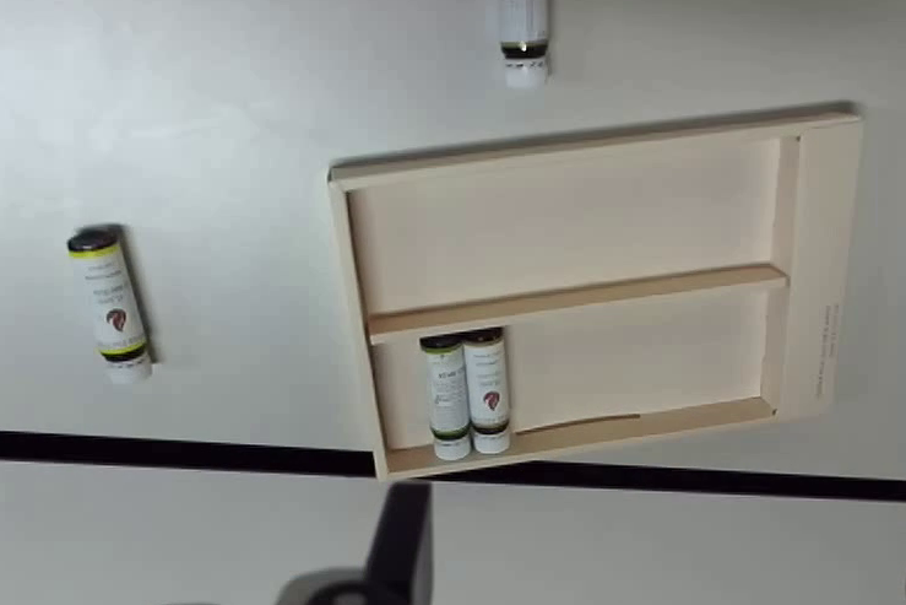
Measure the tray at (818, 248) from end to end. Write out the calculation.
True size: about 29.0 cm
Edge pixels: (348, 322), (849, 259)
Apparent size = sqrt((849 - 348)^2 + (322 - 259)^2) = 505 px
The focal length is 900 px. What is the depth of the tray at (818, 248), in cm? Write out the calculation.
Distance from the camera = focal length * true size / apparent size = 900 * 29.0 / 505 = 51.7 cm
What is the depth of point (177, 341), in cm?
49.5
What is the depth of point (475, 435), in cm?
53.8
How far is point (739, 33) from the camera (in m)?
0.47
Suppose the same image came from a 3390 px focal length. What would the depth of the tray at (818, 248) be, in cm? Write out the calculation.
Distance from the camera = focal length * true size / apparent size = 3390 * 29.0 / 505 = 194.7 cm
